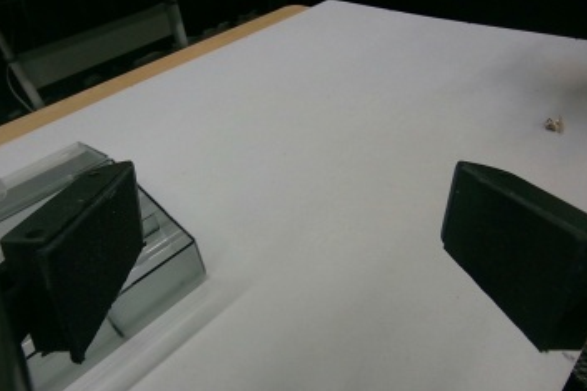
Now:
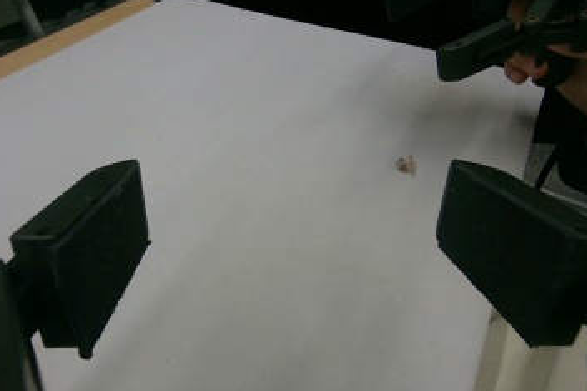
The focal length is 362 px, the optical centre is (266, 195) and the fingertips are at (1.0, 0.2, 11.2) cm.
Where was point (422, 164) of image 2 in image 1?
[570, 126]
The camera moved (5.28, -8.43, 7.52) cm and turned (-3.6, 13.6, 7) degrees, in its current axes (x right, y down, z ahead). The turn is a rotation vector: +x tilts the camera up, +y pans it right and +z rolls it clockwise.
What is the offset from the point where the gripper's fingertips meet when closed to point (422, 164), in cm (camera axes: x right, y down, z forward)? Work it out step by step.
In image 1: (570, 126)
Lens distortion: small
Corrected for the turn = (570, 126) rotated by (3.6, -13.6, -7) degrees = (439, 87)
Shift in y = 87 - 164 = -77 px
Pixels from centre = 87 - 195 = -108 px
Depth = (focal length · move down - pixels from centre · move ahead) / shift = (362 · (-8.43) - (-108) · 7.52) / (-77) = (-3051.66 - (-812.16)) / (-77) = -2239.5 / (-77) = 29.1 cm
Right of the camera = (x - centre x) · depth / focal length = (422 - 266) · 29.1 / 362 = 12.5 cm
Down from the camera = (y - centre y) · depth / focal length = (164 - 195) · 29.1 / 362 = -2.5 cm
Offset = (right, down, depth) - fingertips = (12.5, -2.5, 29.1) - (1.0, 0.2, 11.2) = (11.5, -2.7, 17.9) cm
Between the fingers? no
